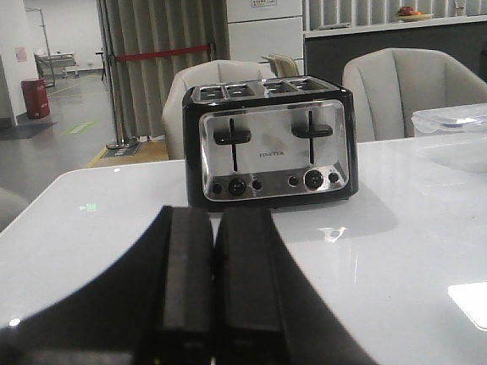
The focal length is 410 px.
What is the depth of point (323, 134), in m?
0.579
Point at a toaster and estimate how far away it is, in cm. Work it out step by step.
Location: (269, 142)
Endpoints: (184, 149), (354, 137)
Apparent size = sqrt((354 - 184)^2 + (149 - 137)^2) = 170 px
Physical size: about 24.5 cm
Distance = focal length * physical size / apparent size = 410 * 24.5 / 170 = 59.1 cm
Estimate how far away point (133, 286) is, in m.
0.078
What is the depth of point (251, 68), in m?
1.432
